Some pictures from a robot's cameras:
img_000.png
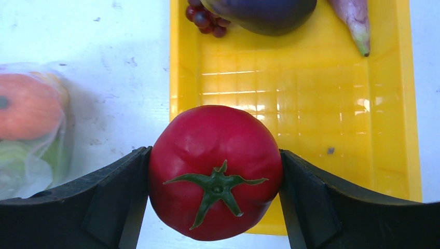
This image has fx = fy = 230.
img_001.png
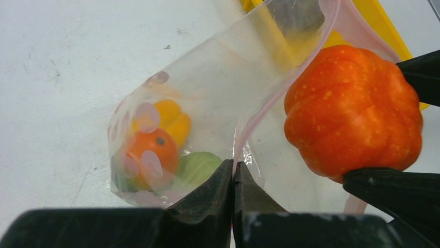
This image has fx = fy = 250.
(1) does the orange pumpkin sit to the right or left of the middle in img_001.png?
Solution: right
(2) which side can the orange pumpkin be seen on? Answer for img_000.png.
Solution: left
